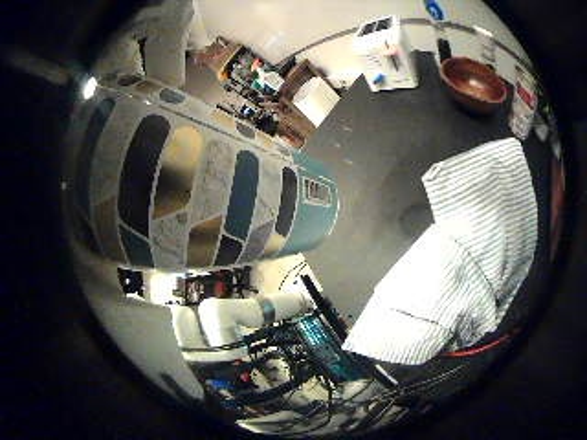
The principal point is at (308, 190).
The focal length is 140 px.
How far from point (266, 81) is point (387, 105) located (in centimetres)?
87.6

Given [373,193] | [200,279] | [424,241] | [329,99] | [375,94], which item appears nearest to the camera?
[424,241]

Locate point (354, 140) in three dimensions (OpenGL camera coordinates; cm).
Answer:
(12.4, 13.6, -39.3)

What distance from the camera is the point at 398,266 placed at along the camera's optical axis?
0.215 meters

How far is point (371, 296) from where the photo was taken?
0.229 m

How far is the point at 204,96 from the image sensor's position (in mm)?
3085

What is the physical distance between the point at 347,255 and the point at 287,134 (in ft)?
5.766

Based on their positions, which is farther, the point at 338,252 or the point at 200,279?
the point at 200,279

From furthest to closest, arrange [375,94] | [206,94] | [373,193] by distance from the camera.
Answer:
[206,94] > [375,94] > [373,193]

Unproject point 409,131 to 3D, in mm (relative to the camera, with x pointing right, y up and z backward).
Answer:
(242, 137, -288)

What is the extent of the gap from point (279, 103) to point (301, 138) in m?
0.950

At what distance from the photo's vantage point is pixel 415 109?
0.289 meters

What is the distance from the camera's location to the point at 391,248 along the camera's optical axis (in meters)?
0.244

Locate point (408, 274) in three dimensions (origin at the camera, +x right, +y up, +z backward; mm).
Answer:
(178, -165, -197)

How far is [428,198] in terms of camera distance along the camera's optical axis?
22.6 cm

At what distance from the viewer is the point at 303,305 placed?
1.214ft

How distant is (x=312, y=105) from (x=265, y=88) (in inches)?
18.95

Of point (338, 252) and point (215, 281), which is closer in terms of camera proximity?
point (338, 252)

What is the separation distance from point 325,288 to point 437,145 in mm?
435

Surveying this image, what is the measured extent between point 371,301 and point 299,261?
128.0 centimetres

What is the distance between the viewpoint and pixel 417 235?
0.721 ft

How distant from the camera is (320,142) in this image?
1.606 ft

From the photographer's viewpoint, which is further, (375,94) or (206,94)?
(206,94)
